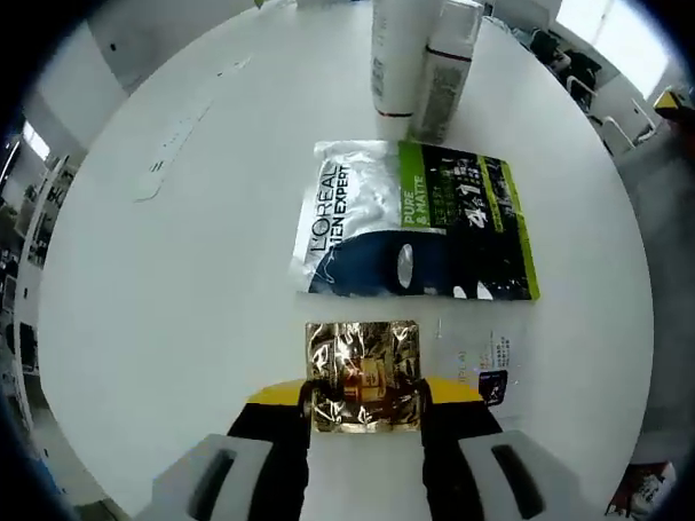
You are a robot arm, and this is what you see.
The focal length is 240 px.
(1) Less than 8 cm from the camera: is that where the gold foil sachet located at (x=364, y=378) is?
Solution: No.
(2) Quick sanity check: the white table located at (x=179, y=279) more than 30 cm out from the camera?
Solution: No.
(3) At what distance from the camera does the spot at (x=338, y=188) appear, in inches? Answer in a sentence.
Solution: The z-distance from the camera to the spot at (x=338, y=188) is 6.1 in.
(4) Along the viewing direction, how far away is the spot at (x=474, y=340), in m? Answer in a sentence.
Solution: The estimated depth of the spot at (x=474, y=340) from the camera is 0.118 m.
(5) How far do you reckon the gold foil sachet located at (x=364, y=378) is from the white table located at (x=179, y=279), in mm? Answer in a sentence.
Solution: A string stretched from the gold foil sachet located at (x=364, y=378) to the white table located at (x=179, y=279) would measure 144 mm.
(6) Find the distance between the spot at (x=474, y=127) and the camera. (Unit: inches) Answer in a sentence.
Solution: The range from the camera to the spot at (x=474, y=127) is 6.8 in.
